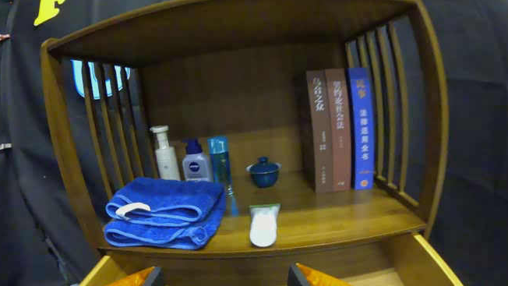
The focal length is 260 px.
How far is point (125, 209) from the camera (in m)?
0.370
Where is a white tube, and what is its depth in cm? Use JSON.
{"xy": [264, 224], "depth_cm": 35.3}
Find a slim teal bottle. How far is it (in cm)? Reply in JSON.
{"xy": [220, 161], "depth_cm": 52.4}
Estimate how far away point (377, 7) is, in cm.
24.6
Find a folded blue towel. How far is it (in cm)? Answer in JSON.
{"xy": [165, 212], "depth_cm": 38.5}
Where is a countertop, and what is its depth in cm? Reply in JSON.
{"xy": [329, 224], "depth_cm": 36.9}
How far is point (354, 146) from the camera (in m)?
0.440
